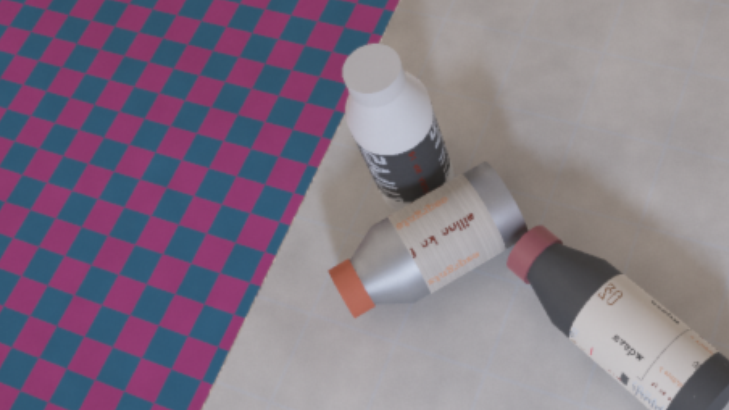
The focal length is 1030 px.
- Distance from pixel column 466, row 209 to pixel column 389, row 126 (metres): 0.062
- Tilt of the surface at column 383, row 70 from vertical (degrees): 90
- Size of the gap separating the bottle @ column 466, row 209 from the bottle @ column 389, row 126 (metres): 0.006
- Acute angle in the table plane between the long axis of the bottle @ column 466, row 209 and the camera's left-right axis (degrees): 27
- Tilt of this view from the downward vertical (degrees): 30
